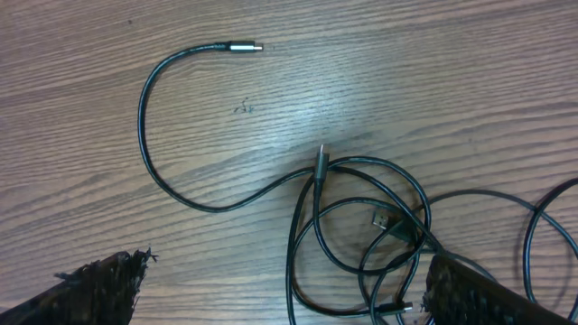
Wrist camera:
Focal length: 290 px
The gripper's remaining advance to be level with the small connector at (239, 46) is 21.1 cm.
Horizontally, the small connector at (239, 46) is offset from the gripper to the left.
Judging by the wrist camera, the tool tip reaches alignment with the small connector at (239, 46) by moving up.
